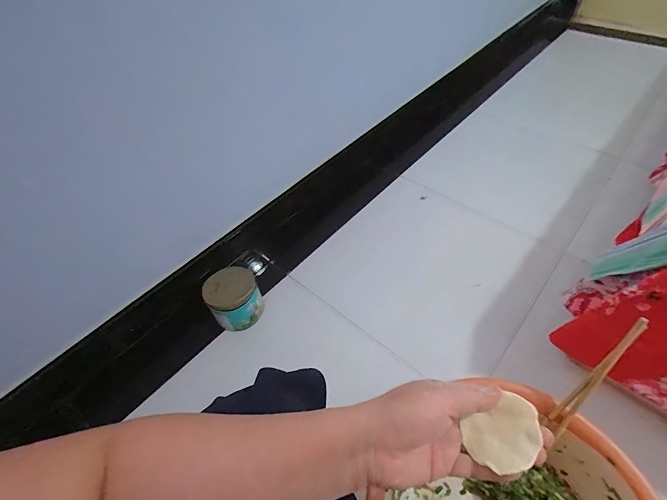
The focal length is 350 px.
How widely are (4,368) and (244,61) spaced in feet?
2.531

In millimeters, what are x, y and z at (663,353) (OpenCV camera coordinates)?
(602, 189, 631)

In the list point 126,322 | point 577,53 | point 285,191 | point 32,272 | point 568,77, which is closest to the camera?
point 32,272

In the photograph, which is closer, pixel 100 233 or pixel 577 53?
pixel 100 233

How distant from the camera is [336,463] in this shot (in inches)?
9.81

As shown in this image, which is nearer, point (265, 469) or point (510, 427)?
point (265, 469)

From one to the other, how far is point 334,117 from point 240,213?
431 millimetres

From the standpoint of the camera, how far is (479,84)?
5.432 ft

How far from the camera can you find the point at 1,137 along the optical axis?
1.084ft

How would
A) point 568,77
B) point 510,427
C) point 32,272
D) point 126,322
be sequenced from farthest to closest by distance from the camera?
1. point 568,77
2. point 126,322
3. point 32,272
4. point 510,427

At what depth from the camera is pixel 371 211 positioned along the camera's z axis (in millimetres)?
1191

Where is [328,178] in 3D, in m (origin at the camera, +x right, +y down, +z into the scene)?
(-0.019, -0.248, 1.196)

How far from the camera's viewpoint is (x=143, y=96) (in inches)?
16.37

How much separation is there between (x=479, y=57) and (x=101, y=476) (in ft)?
6.526

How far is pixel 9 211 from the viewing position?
0.482 meters

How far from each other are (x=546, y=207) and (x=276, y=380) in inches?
44.90

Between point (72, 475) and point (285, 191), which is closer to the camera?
point (72, 475)

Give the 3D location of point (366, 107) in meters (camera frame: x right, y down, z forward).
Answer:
(0.114, -0.498, 1.210)

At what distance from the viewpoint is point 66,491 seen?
23.2 cm

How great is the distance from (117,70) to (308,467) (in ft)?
1.252

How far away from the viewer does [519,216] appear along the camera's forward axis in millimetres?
1146

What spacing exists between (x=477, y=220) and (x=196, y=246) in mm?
871

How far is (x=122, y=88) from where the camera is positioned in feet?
1.212
